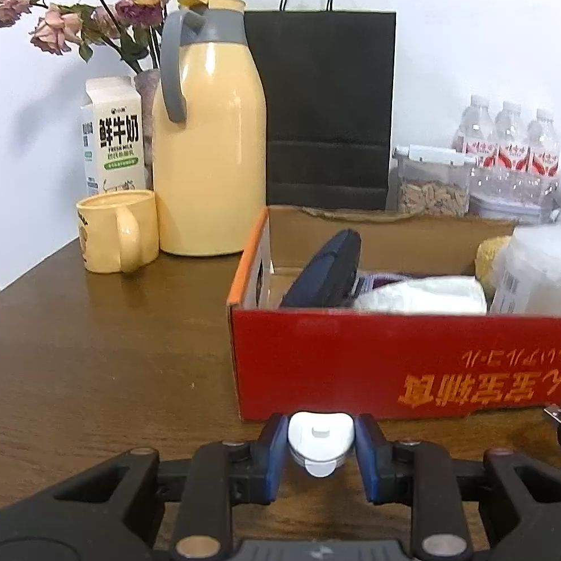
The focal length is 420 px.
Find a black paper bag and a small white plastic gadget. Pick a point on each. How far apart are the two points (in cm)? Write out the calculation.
Black paper bag: pixel (329, 108), depth ~ 52.7 cm
Small white plastic gadget: pixel (320, 441), depth ~ 14.0 cm
Gap in the image plane ~ 33.4 cm
Depth gap = 52.7 - 14.0 = 38.7 cm
Straight-line distance = sqrt(gap in the image plane**2 + depth gap**2) = sqrt(33.4**2 + 38.7**2) = 51.1 cm
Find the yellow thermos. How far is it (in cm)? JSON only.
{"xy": [208, 153], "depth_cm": 41.8}
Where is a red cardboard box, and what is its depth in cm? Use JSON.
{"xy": [461, 364], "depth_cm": 21.0}
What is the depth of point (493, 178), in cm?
62.2
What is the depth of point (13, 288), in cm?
38.0
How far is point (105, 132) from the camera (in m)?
0.459
